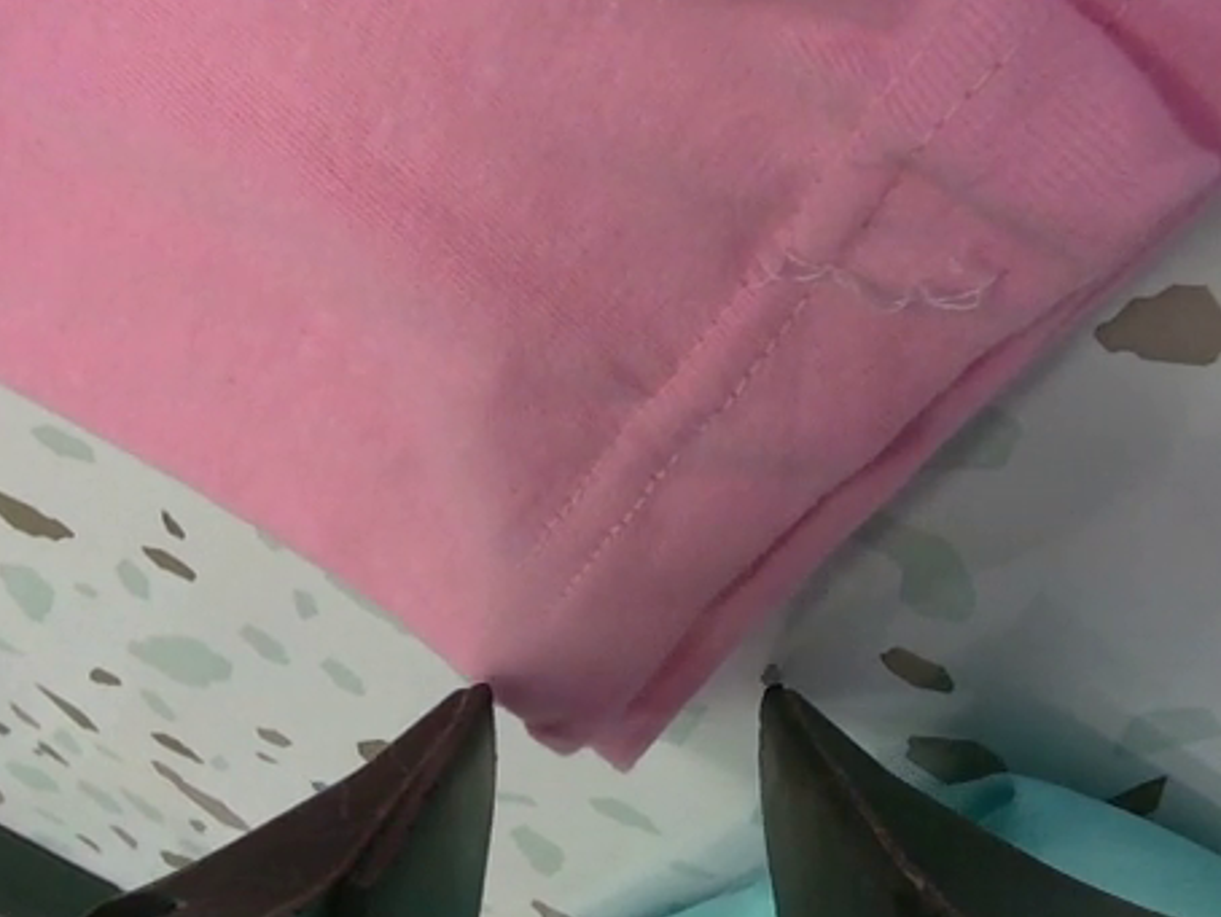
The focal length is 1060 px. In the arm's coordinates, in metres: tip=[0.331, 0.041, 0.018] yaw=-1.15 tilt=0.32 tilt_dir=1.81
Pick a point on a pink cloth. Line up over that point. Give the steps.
Pink cloth: at (549, 264)
Where the gripper would land: (624, 711)
Error right in the image ≈ -0.009 m
Error up in the image ≈ 0.064 m
Image right, in the arm's axes = (cos(yaw), sin(yaw)) = (cos(-1.15), sin(-1.15)) = (0.408, -0.913)
Image up, in the arm's axes = (-sin(yaw), cos(yaw)) = (0.913, 0.408)
Move = error right * image right + error up * image up = -0.009 * (0.408, -0.913) + 0.064 * (0.913, 0.408) = (0.055, 0.034) m
Goal = tip + move = (0.331, 0.041) + (0.055, 0.034) = (0.386, 0.075) m
Distance to move = sqrt(0.055^2 + 0.034^2) = 0.065 m
Already lined up (within 0.02 m)? 0.065 >= 0.02, so no
